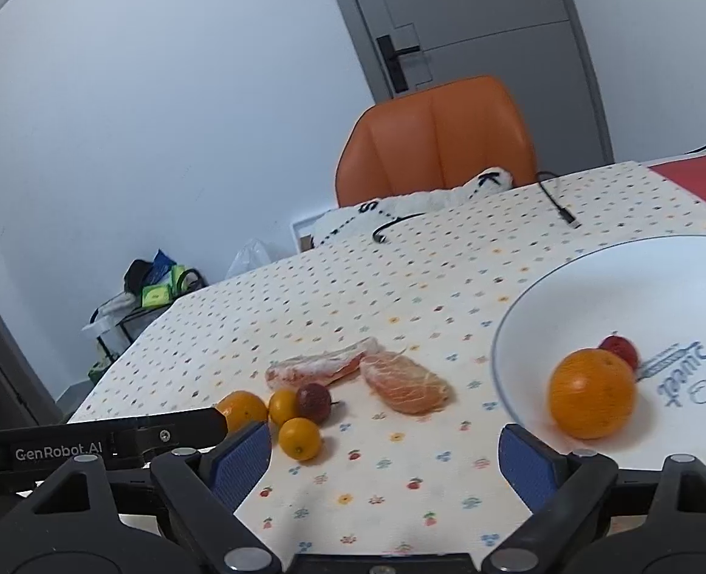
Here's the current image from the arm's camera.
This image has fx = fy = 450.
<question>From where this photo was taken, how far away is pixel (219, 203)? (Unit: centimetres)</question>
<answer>That's 190 cm.</answer>
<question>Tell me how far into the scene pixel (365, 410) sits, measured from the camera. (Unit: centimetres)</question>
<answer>The camera is 27 cm from pixel (365, 410).</answer>
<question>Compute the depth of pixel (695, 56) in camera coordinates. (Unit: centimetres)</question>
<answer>It's 79 cm away.</answer>
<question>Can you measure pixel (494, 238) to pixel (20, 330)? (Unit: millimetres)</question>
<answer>Somewhere around 2972 mm.</answer>
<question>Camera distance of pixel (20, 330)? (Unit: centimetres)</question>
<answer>Roughly 233 cm from the viewpoint.</answer>
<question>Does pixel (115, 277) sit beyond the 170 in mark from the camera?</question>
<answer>No.</answer>
